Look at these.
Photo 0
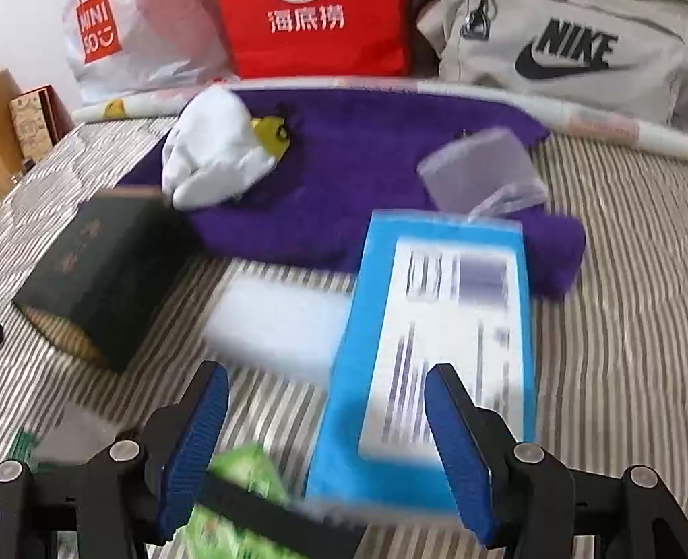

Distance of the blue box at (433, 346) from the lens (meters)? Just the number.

0.175

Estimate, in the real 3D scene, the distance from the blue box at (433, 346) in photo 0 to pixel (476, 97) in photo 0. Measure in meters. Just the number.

0.302

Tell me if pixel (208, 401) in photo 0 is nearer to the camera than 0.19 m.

Yes

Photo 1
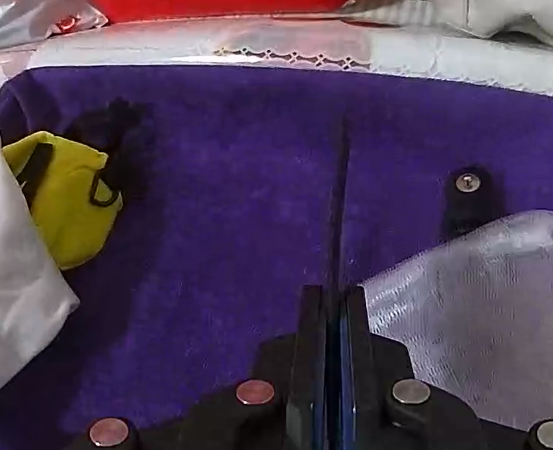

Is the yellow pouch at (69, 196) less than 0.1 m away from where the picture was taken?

No

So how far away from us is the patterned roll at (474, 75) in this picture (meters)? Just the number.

0.184

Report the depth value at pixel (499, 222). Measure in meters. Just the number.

0.156

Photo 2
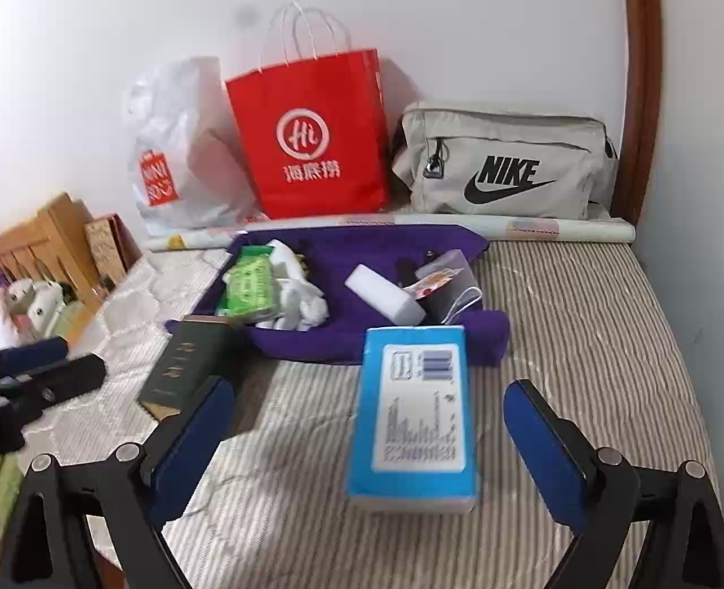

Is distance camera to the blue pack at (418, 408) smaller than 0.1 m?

No

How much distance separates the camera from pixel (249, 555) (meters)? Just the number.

0.222

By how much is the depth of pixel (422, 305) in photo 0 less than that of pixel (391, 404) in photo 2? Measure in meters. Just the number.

0.068

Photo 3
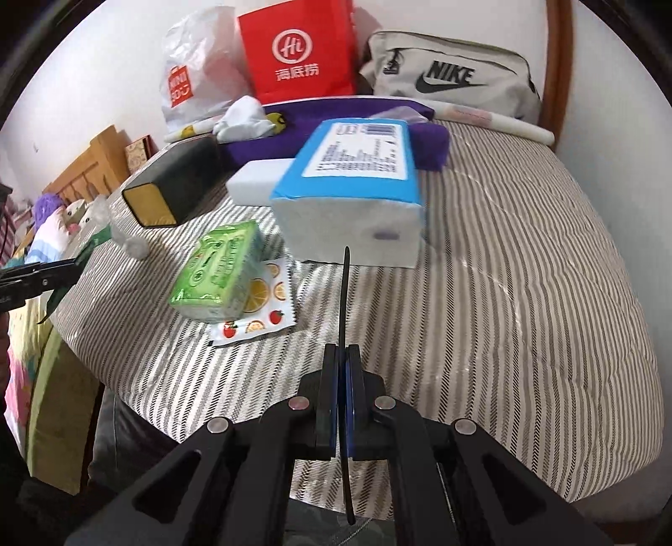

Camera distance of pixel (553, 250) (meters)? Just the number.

0.177

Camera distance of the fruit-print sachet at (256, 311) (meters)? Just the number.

0.162

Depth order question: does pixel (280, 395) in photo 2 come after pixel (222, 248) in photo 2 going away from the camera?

No

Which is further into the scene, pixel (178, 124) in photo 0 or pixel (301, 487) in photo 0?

pixel (178, 124) in photo 0

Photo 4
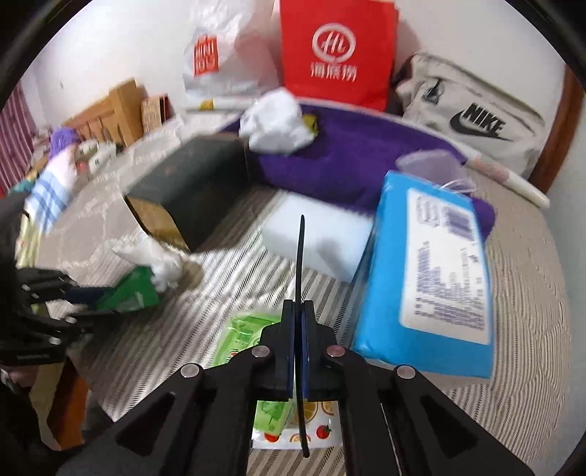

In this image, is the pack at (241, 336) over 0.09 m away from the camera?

Yes

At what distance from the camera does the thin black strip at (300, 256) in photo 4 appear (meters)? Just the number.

0.133

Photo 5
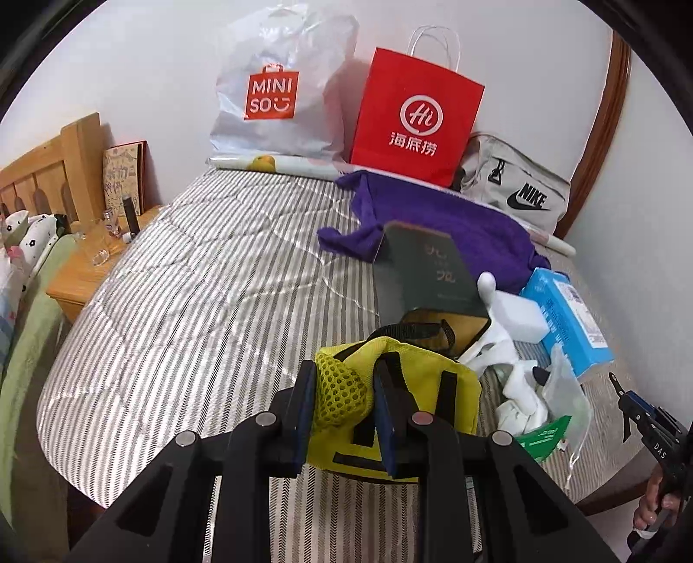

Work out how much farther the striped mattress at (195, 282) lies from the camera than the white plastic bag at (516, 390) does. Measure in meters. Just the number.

0.063

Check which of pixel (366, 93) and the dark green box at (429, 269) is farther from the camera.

pixel (366, 93)

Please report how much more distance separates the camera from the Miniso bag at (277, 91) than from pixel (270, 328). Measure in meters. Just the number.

0.106

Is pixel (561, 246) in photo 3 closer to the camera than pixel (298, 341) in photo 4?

No

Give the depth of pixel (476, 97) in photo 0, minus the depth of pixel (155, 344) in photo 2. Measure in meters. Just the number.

-0.059

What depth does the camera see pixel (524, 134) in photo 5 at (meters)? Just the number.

0.489

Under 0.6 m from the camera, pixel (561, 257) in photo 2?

Yes

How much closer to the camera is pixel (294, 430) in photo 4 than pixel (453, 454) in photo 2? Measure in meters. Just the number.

0.106

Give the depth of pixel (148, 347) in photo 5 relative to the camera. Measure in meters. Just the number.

0.177

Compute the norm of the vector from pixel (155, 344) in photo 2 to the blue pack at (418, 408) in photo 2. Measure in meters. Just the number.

0.382

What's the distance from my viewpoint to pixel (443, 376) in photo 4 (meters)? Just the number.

0.084

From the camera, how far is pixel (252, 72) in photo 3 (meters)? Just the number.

0.408

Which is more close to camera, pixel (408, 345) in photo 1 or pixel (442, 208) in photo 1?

pixel (408, 345) in photo 1

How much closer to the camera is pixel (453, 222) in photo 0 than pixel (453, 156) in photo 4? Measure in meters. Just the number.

0.038

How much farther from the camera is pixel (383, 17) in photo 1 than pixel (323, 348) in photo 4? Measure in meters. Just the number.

0.188

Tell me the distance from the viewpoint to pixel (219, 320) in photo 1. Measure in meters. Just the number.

0.194

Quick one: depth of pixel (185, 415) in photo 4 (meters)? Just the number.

0.045

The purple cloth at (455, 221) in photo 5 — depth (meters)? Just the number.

0.438

